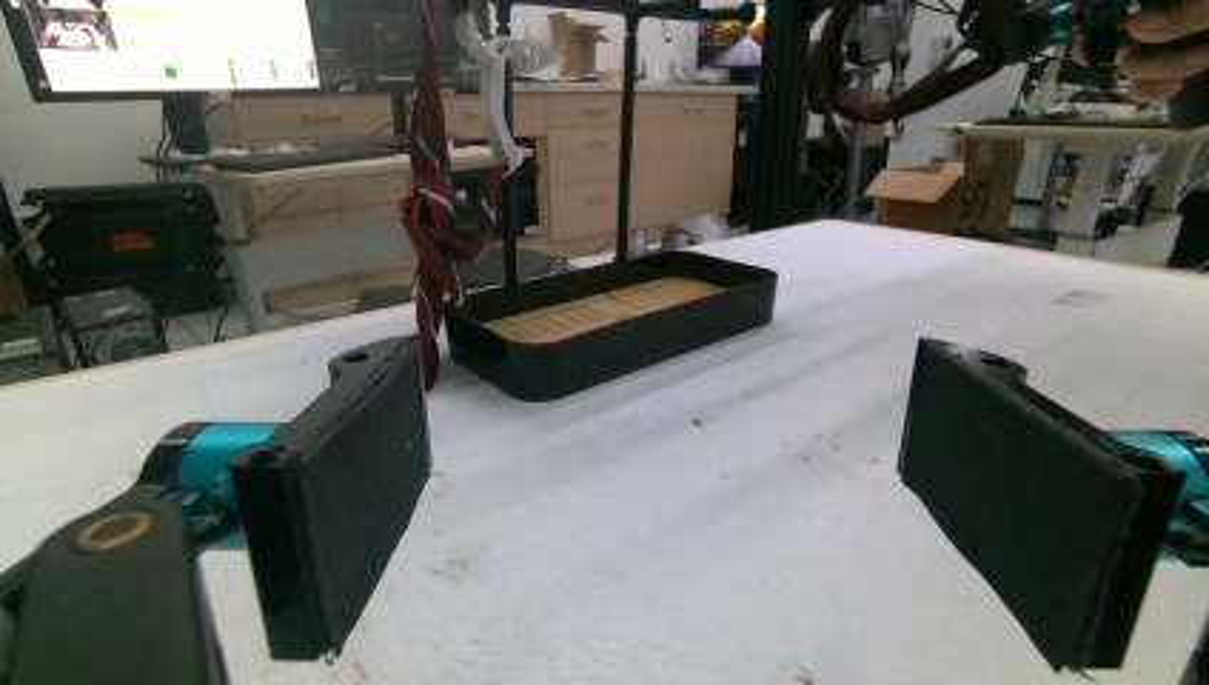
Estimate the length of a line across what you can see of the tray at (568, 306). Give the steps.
True span ≈ 20.0 cm
Edges: (455, 359), (775, 286)
Span in the image = √((775 − 455)² + (359 − 286)²) = 328 px
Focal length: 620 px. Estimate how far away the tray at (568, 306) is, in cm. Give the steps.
Depth = focal length × true span ÷ span in the image = 620 × 20.0 ÷ 328 = 37.8 cm
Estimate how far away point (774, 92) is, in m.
1.85
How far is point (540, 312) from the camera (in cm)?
39.5
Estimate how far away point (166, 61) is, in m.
1.35
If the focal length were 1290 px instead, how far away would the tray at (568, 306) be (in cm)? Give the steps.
Depth = focal length × true span ÷ span in the image = 1290 × 20.0 ÷ 328 = 78.7 cm
